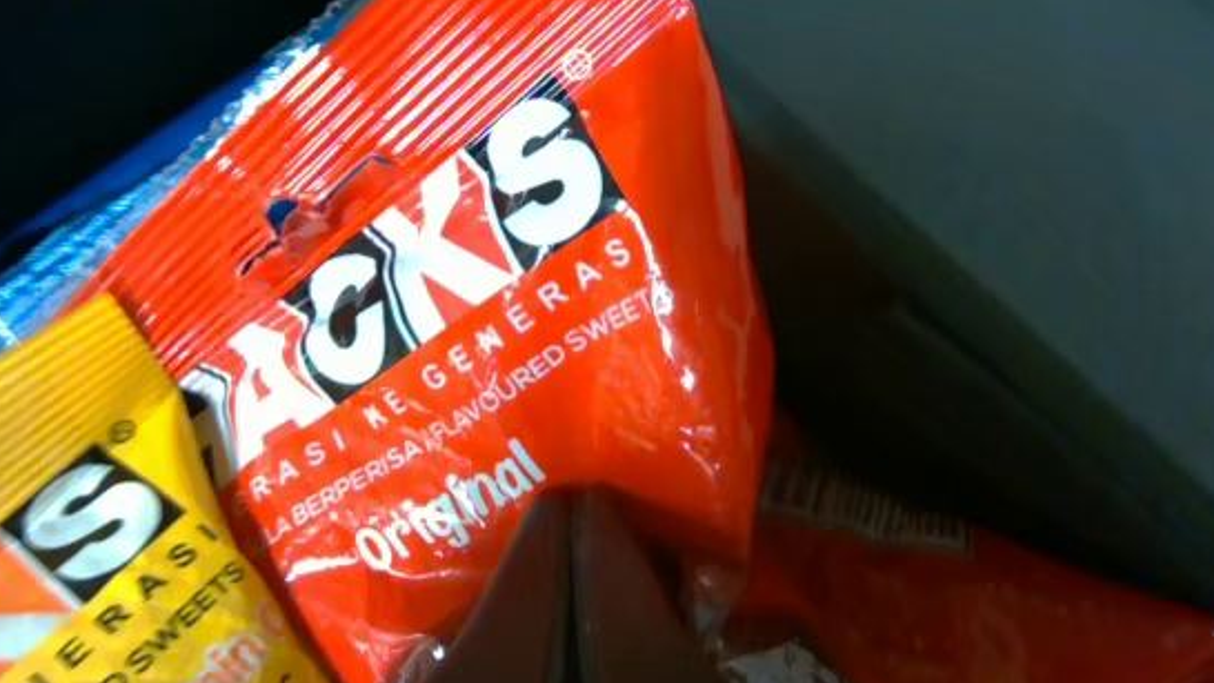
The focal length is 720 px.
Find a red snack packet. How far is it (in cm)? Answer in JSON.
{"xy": [472, 341], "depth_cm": 9.1}
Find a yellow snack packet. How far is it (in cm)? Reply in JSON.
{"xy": [58, 577], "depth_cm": 9.4}
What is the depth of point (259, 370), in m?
0.099
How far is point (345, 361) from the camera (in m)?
0.095
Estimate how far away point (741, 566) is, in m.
0.089
